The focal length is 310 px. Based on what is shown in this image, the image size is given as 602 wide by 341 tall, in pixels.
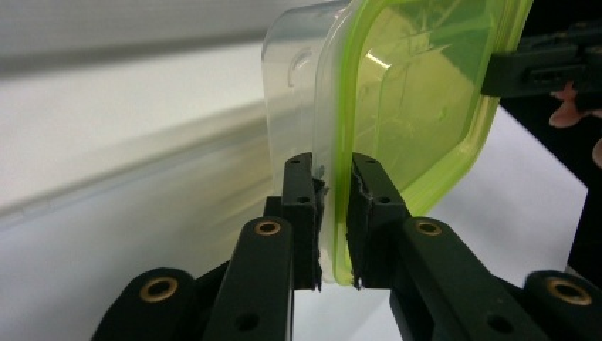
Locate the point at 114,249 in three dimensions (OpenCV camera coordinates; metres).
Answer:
(-0.095, 0.040, 0.155)

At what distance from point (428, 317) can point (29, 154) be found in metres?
0.188

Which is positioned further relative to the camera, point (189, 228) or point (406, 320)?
point (189, 228)

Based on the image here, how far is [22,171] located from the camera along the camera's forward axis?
0.481 ft

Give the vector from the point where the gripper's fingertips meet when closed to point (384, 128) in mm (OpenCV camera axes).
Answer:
(36, -30, 55)

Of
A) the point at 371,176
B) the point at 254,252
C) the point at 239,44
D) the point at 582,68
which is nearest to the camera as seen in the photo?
the point at 254,252

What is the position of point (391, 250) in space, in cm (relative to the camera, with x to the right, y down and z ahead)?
(2.3, 2.0, 7.8)

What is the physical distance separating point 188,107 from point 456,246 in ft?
0.621

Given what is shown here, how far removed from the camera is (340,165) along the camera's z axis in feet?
0.315

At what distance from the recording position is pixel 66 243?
5.85 inches

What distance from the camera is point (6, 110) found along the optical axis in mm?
159

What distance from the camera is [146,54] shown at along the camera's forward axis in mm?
219

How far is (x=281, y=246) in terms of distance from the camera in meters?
0.065

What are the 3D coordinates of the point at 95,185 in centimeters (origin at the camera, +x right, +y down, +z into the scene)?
(-10.9, 0.8, 16.3)

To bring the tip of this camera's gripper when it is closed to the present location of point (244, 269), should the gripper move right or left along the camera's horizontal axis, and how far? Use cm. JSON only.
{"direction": "left", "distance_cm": 2.0}

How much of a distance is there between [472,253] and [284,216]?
0.042 meters

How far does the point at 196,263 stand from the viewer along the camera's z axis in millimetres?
167

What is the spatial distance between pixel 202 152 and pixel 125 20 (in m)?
0.122

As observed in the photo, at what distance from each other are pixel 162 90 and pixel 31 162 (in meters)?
0.085

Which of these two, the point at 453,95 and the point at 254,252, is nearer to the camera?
the point at 254,252

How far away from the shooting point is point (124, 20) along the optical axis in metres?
0.229

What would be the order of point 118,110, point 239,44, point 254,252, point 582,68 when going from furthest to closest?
1. point 239,44
2. point 118,110
3. point 582,68
4. point 254,252

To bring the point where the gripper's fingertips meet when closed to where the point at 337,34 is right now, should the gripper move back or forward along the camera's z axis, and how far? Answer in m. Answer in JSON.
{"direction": "back", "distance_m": 0.029}

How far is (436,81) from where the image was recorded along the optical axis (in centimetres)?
17.8

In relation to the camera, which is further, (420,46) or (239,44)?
(239,44)

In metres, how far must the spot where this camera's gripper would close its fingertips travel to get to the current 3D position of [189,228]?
0.100

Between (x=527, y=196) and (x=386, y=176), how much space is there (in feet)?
1.121
